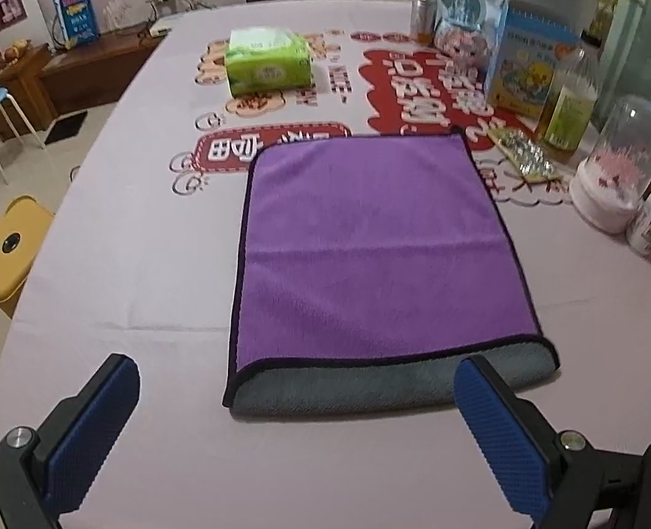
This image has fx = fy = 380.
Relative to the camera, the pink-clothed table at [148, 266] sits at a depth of 37.2 centimeters.
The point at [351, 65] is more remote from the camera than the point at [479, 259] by 24.0 centimeters.
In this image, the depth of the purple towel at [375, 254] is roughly 37.8 centimeters.
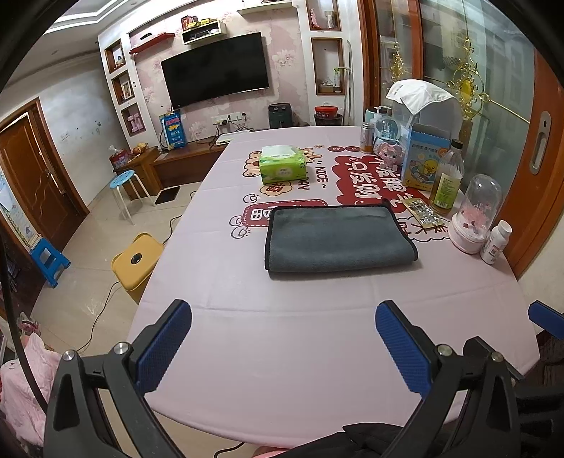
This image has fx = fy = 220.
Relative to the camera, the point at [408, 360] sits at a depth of 6.9 centimeters.
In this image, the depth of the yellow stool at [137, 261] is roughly 90.3 centimeters.
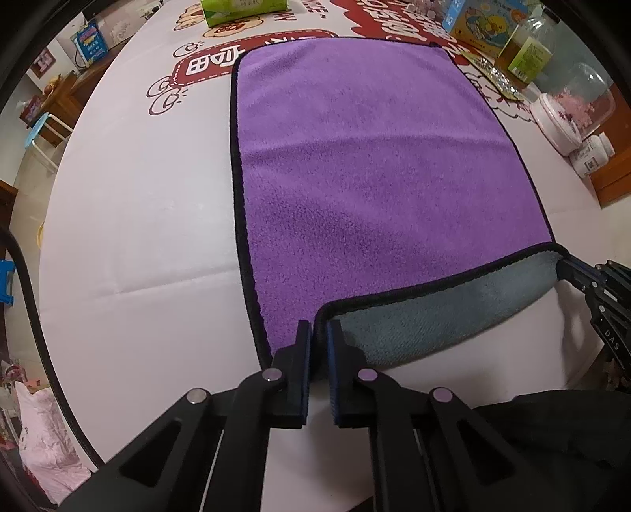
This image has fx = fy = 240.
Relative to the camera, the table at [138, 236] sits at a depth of 15.2 centimeters.
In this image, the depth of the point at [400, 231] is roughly 15.3 centimeters.
